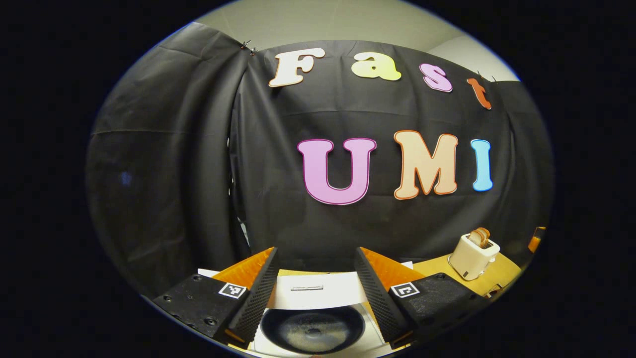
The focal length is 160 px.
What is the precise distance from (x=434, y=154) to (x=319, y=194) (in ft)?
1.62

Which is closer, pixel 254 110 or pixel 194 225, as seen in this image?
pixel 194 225

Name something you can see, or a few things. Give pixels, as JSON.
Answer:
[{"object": "cooker", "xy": [320, 293]}]

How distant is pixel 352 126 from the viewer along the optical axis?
1.832ft

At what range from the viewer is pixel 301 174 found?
61.9 centimetres

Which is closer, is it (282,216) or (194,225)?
(194,225)

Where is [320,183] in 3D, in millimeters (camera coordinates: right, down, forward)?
(12, 13, 604)

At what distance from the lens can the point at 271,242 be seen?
25.13 inches

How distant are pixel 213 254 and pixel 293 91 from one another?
0.84 meters

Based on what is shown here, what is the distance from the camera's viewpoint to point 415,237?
56.7 centimetres

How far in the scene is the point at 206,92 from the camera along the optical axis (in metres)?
0.41

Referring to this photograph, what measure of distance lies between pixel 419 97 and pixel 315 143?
1.661 feet

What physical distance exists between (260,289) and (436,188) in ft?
2.22

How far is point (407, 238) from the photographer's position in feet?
1.88

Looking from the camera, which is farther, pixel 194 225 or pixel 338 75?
pixel 338 75

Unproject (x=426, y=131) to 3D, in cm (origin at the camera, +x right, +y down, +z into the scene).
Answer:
(42.8, -21.9, 49.4)

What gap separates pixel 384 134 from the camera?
53.4 cm

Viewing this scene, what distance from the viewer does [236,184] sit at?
595 millimetres
